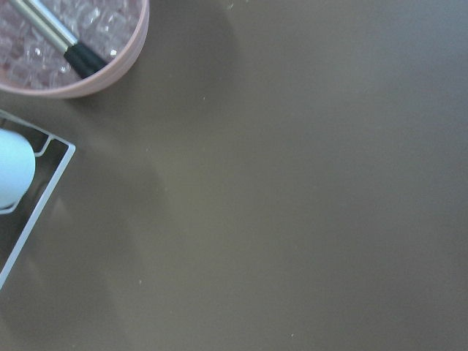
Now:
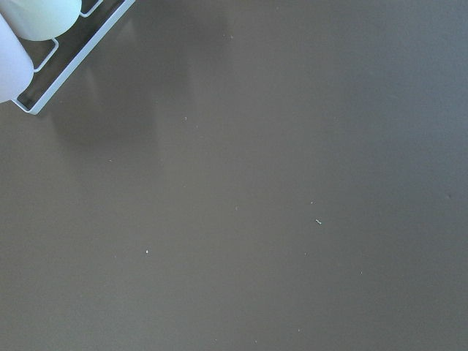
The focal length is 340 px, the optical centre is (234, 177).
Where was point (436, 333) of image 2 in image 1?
out of view
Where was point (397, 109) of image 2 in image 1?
[349, 217]
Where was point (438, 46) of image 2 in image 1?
[372, 143]
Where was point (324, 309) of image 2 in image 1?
out of view
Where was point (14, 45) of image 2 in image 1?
out of view
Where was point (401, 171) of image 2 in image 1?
[371, 279]
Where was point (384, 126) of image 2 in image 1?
[341, 238]
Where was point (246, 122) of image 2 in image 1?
[202, 270]
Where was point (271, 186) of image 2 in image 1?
[244, 330]
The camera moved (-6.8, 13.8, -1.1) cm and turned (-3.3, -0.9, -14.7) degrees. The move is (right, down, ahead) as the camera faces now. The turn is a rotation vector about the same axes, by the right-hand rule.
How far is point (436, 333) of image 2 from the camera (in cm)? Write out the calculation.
Same point in image 1: out of view, so can't triangulate
Estimated depth ≈ 40.5 cm
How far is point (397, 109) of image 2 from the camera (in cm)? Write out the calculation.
Same point in image 1: (349, 217)
Lens distortion: small
Corrected for the turn = (349, 217) rotated by (3.3, 0.9, 14.7) degrees = (343, 226)
Parallax in y = 226 − 109 = 117 px
Pixels from centre = 226 − 177 = 49 px
Depth = (focal length × move down − pixels from centre × move ahead) ÷ parallax = (340 × 13.8 − 49 × (-1.1)) ÷ 117 = (4692 − (-53.9)) ÷ 117 = 4745.9 ÷ 117 = 40.6 cm
